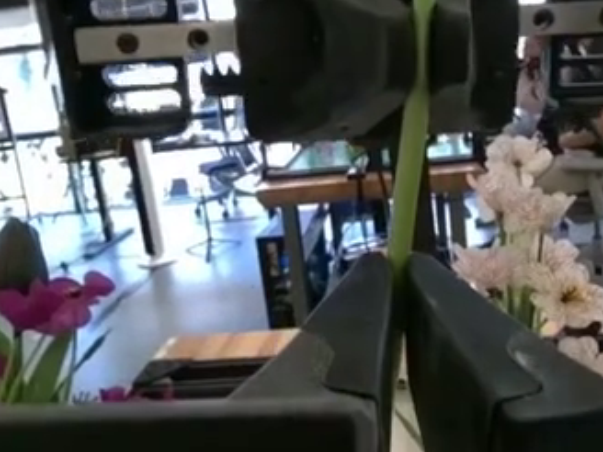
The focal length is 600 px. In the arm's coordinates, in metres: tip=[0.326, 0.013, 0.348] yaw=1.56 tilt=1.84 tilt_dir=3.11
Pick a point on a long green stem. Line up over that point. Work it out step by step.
Long green stem: pixel (420, 63)
Going straight down, the gripper lands at: (397, 284)
Error right in the picture ≈ 0.009 m
Error up in the picture ≈ 0.010 m
Picture right, in the arm's axes = (cos(yaw), sin(yaw)) = (cos(1.56), sin(1.56)) = (0.011, 1.000)
Picture up, in the arm's axes = (-sin(yaw), cos(yaw)) = (-1.000, 0.011)
Move = error right * picture right + error up * picture up = 0.009 * (0.011, 1.000) + 0.010 * (-1.000, 0.011) = (-0.010, 0.009) m
New position = tip + move = (0.326, 0.013) + (-0.010, 0.009) = (0.316, 0.022) m
Distance to move = sqrt((-0.010)^2 + 0.009^2) = 0.013 m
Lined up before the move (within 0.02 m)? 0.013 < 0.02, so yes
